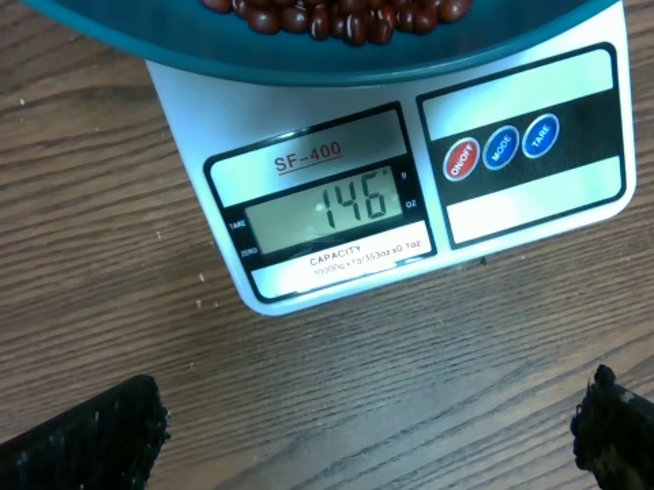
At its longest, the display measures roughly 5 cm.
The distance from the display at (349,203) to the scale at (368,184) is 1 cm.
Side to side, the width of the display is about 2 cm.
